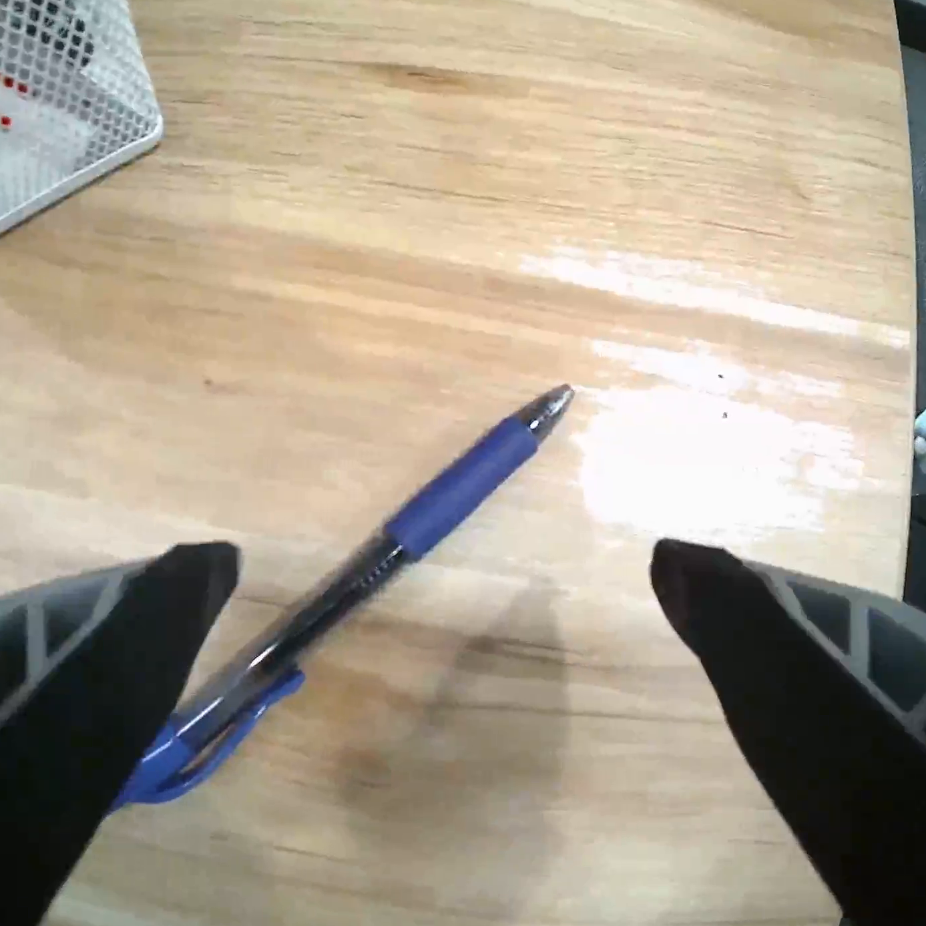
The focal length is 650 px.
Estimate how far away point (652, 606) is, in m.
0.148
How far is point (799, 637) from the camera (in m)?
0.076
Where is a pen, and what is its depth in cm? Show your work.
Position in the image: (386, 555)
Endpoints: (130, 804), (546, 392)
Size in the image = sqrt((546 - 130)^2 + (804 - 392)^2) = 585 px
Physical size ≈ 12.8 cm
Depth = focal length * physical size / size in the image = 650 * 12.8 / 585 = 14.2 cm
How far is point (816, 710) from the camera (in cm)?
7.0
